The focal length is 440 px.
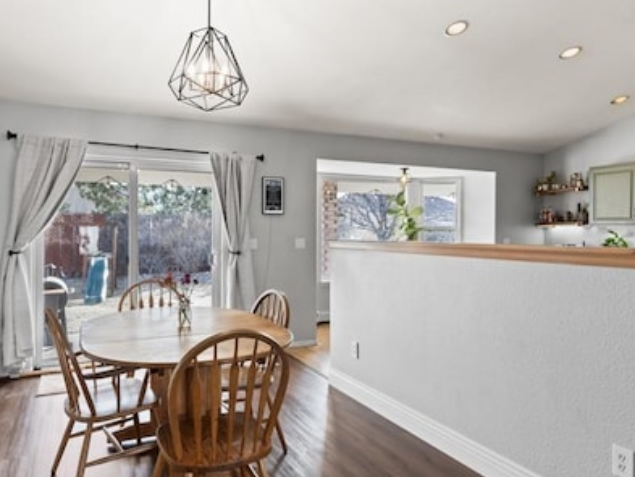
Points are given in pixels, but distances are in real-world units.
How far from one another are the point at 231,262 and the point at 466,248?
259 centimetres

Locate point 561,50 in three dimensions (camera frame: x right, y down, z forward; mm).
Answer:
(2022, -1582, 3976)

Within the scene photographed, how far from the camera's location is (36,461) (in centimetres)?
221

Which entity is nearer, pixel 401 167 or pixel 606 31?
pixel 606 31

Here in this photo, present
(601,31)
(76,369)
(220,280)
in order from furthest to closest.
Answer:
(220,280) > (601,31) > (76,369)

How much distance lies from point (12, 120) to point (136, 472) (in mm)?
3150

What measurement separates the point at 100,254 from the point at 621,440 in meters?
3.95

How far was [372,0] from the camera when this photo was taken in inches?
118

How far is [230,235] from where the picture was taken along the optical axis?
14.6 feet

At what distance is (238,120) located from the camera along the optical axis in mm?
4513

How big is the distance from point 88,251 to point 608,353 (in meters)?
3.93

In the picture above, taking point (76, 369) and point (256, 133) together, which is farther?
point (256, 133)

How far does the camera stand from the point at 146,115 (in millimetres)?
4133

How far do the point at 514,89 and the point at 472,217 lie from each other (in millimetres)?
2535

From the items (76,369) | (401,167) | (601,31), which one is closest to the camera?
(76,369)

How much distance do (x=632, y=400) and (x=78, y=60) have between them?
3.83 meters

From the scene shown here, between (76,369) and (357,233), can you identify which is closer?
(76,369)

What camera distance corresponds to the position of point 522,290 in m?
2.24

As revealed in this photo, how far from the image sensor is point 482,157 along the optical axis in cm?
632

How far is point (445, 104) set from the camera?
4.69m

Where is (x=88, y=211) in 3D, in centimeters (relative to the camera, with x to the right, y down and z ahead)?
(-217, -26, 394)

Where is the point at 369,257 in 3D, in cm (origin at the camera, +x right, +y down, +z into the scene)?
(35, 14, 327)

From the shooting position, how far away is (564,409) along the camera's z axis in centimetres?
204
